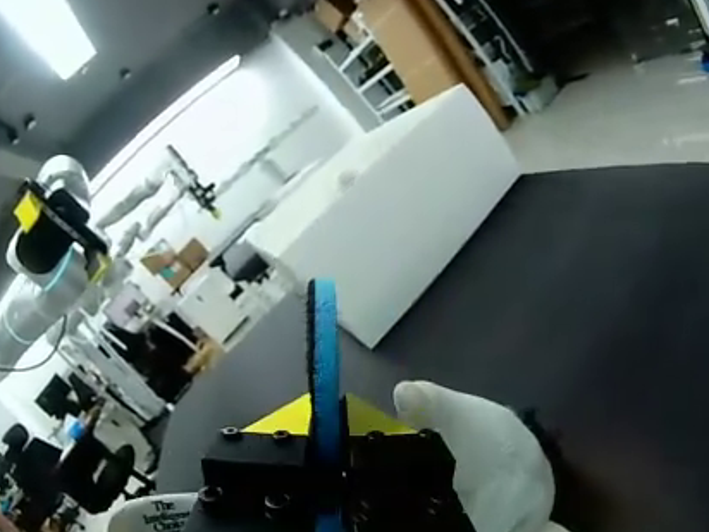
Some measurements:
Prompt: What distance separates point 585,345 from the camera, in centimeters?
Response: Somewhere near 20.4 centimeters.

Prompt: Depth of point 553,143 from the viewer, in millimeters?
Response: Depth: 2123 millimeters.

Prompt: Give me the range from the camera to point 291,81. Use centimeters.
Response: 441.5 centimeters, roughly.

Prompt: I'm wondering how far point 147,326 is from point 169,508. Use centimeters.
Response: 449.4 centimeters

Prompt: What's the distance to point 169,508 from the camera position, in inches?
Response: It's about 4.2 inches away.

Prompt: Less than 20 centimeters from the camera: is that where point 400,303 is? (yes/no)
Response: no

